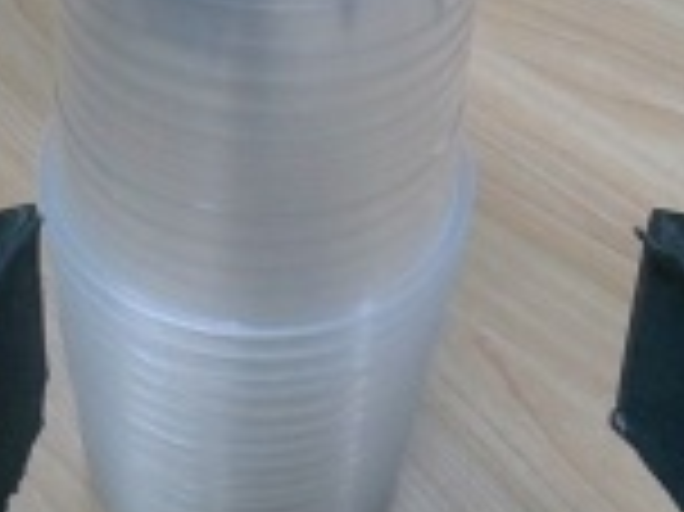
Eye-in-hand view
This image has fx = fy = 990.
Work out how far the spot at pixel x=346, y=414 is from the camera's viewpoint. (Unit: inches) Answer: 6.4 in or so.
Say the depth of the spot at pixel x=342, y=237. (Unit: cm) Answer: 13.3 cm or so.
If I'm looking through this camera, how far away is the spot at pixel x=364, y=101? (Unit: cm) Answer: The depth is 12.1 cm.
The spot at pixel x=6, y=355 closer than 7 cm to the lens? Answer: no
